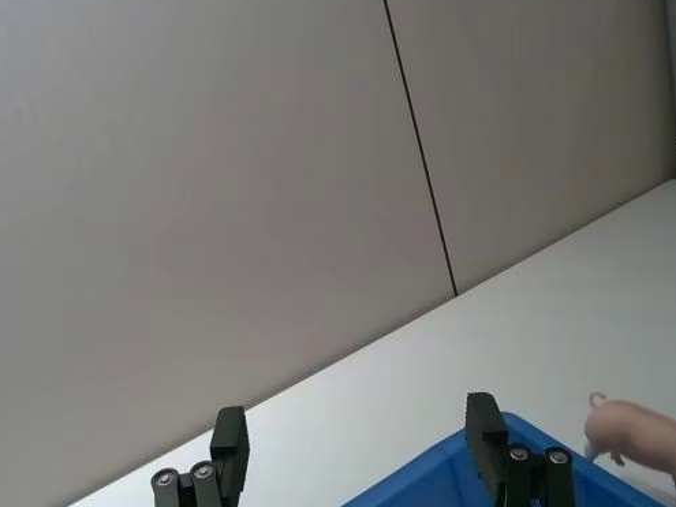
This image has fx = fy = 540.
the surface at (73,435) camera range - 19.1 in
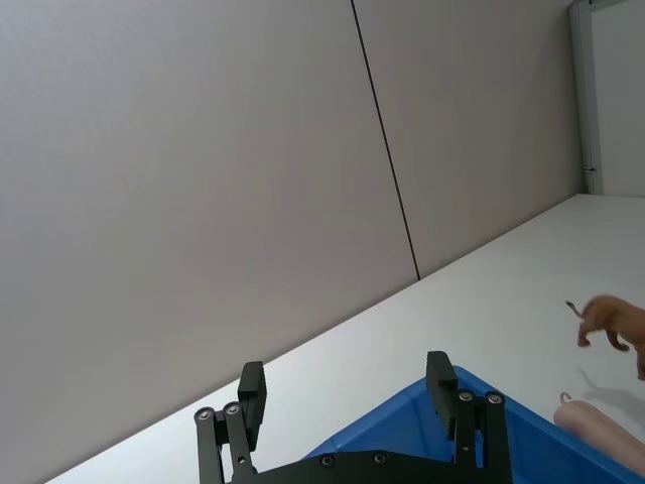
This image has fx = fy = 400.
the surface at (313,230) camera range - 22.3 in
